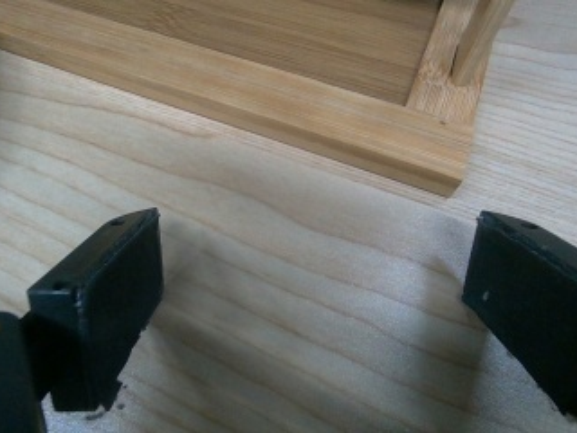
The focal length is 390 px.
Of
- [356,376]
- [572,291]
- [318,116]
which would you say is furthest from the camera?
[318,116]

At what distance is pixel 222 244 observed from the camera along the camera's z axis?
11.0 cm

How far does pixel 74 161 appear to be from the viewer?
0.120 m

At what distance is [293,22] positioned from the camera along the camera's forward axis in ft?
0.459

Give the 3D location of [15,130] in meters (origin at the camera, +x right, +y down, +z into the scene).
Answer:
(-0.090, -0.028, 0.125)

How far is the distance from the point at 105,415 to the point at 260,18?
0.435 feet

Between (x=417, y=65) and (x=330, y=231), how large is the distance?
6.4cm

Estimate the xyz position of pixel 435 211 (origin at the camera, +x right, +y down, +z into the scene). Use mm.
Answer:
(42, -1, 115)

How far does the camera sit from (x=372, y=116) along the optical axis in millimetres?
116

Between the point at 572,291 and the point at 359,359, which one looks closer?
the point at 572,291

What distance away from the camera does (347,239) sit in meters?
0.111

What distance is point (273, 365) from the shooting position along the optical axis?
9.6cm

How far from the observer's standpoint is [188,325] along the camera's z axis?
100mm

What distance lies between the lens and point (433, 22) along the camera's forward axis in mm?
139

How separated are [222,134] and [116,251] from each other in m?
0.066

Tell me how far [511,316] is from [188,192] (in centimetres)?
8.8

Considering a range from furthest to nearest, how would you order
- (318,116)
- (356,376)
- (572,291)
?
(318,116), (356,376), (572,291)

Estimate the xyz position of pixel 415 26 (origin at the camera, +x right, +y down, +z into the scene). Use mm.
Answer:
(45, -67, 139)

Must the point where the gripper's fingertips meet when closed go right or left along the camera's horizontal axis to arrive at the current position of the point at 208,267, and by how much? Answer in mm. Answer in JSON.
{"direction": "left", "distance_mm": 27}

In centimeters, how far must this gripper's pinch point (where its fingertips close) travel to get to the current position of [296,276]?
1.2

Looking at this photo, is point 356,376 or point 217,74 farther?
point 217,74

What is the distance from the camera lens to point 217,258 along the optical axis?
0.353 ft

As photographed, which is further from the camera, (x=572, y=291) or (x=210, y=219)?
(x=210, y=219)

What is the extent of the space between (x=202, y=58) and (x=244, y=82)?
0.018 m

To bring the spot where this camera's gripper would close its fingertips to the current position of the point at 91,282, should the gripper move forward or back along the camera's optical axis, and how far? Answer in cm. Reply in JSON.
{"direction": "back", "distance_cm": 5.3}

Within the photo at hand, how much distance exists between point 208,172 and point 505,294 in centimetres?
8.4

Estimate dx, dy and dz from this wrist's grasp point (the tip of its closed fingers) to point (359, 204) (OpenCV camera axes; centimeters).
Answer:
(1.6, -1.0, 0.2)
